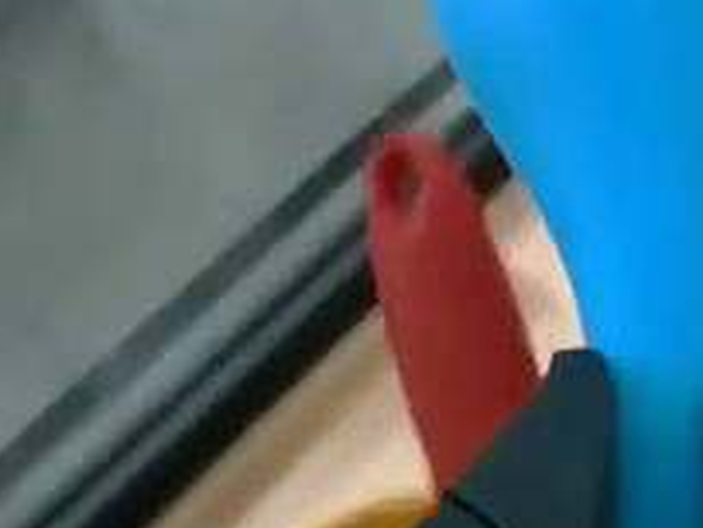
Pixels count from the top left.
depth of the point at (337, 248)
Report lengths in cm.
35 centimetres
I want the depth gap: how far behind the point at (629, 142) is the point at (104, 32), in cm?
253 centimetres
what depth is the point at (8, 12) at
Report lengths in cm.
289 centimetres
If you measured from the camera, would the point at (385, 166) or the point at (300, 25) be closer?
the point at (385, 166)
